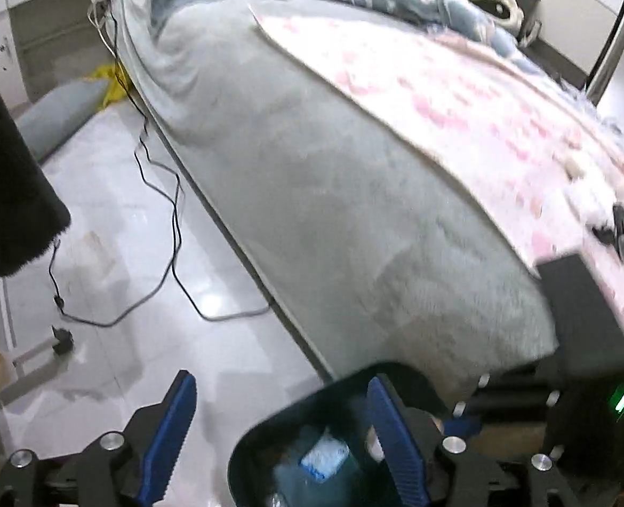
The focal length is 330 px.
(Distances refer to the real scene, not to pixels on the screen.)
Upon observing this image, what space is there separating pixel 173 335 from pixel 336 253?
14.73 inches

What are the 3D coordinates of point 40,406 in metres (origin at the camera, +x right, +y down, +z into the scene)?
(-0.495, 0.266, 0.396)

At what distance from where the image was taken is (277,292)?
0.522m

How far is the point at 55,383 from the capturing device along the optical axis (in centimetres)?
43.1

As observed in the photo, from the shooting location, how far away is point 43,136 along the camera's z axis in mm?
732

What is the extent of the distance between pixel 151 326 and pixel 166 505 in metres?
0.331

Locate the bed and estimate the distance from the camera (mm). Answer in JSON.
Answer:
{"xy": [336, 196], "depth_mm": 336}

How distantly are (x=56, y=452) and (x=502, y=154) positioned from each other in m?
0.789

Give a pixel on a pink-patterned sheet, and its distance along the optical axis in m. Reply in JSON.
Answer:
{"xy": [469, 95], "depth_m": 0.401}

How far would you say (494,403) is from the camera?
16.2 centimetres

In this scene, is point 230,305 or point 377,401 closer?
point 377,401

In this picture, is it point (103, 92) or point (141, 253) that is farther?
point (103, 92)

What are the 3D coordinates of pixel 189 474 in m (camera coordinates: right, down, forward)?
(-0.194, 0.353, 0.413)

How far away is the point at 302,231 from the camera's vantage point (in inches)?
15.56

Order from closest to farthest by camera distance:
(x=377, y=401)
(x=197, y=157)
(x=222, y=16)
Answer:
(x=377, y=401), (x=222, y=16), (x=197, y=157)

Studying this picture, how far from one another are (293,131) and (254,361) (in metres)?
0.395

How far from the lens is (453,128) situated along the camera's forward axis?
30.7cm

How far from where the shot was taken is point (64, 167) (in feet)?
2.477

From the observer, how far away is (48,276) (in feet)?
1.811
